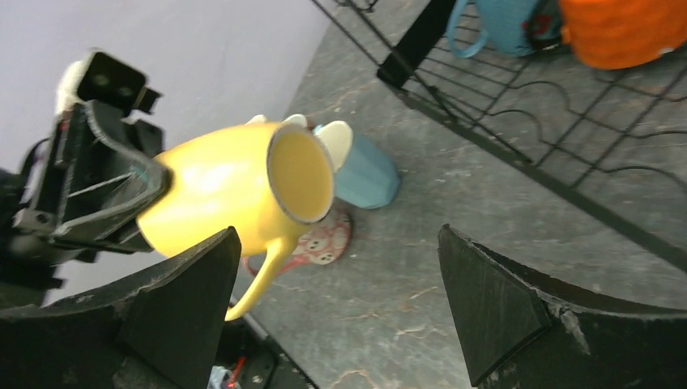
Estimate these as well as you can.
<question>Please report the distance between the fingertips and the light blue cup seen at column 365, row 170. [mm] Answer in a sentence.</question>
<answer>Right now, the light blue cup seen at column 365, row 170 is 255 millimeters from the gripper tips.</answer>
